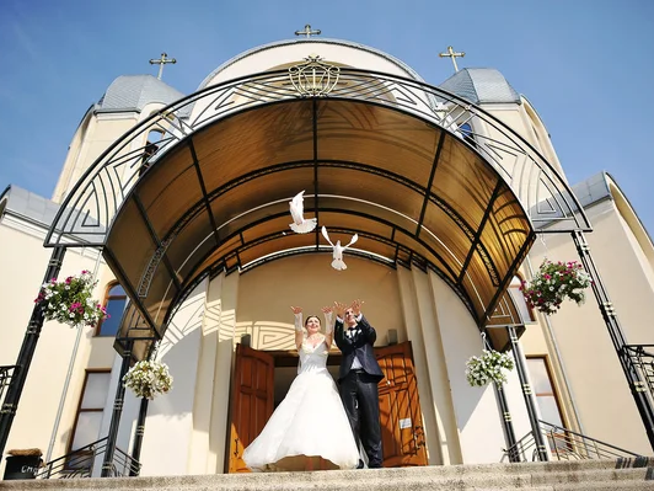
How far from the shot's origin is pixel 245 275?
11677mm

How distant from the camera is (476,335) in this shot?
10.1 meters

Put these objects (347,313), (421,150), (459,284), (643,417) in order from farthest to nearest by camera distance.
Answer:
(459,284), (421,150), (347,313), (643,417)

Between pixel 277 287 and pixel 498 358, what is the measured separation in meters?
5.16

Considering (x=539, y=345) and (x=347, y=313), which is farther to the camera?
(x=539, y=345)

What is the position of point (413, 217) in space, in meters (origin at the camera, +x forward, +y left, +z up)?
(9.87, -1.70, 0.56)

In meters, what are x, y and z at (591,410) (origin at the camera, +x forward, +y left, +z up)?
(9.16, -4.80, -2.98)

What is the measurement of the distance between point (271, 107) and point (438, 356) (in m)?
5.90

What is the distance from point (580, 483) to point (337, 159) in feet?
20.1

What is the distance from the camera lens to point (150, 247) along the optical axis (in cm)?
814

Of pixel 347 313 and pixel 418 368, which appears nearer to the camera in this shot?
pixel 347 313

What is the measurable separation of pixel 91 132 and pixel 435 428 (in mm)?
12025

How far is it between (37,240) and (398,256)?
7840 millimetres

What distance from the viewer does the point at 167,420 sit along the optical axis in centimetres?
907

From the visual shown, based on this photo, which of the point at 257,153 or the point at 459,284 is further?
the point at 459,284

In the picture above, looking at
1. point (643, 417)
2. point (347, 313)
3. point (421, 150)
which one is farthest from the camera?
point (421, 150)

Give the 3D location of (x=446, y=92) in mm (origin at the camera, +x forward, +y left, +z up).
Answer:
(7200, -1712, 2178)

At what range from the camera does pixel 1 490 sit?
14.9 ft

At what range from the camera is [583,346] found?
9744mm

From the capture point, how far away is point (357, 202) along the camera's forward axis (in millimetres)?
10022

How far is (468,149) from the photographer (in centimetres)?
763

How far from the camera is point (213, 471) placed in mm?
9059

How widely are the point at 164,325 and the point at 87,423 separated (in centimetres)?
264
